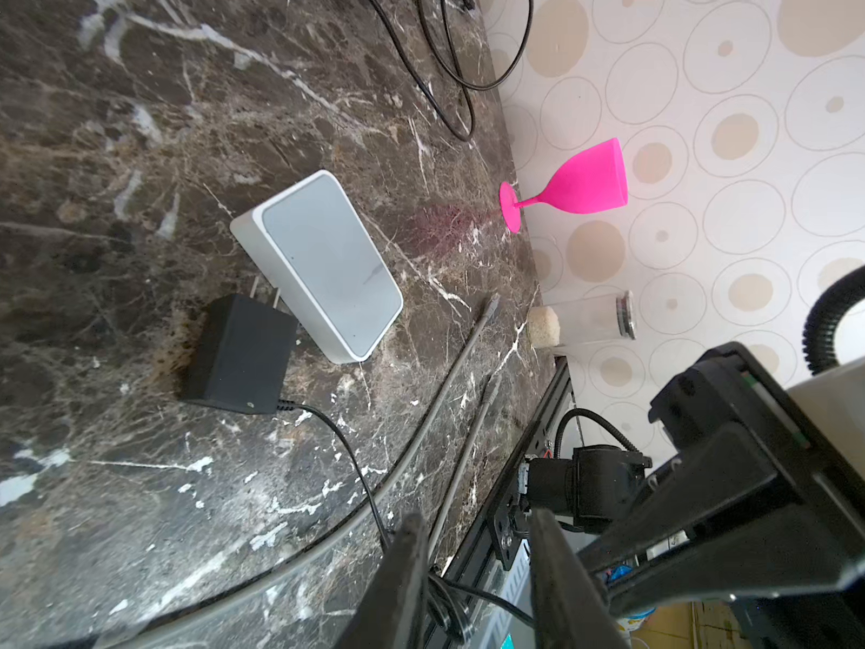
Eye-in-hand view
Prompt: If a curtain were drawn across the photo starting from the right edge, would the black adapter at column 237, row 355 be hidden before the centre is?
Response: No.

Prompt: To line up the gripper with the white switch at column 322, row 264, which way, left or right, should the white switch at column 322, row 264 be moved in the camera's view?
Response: Right.

